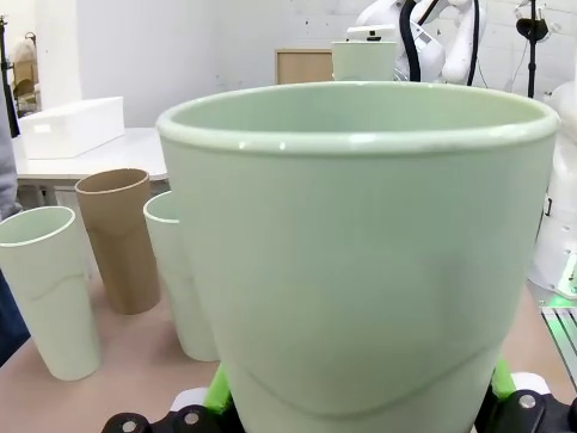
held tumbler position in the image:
column 357, row 280
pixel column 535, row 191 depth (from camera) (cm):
6.2
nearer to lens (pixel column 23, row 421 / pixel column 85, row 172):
pixel column 23, row 421
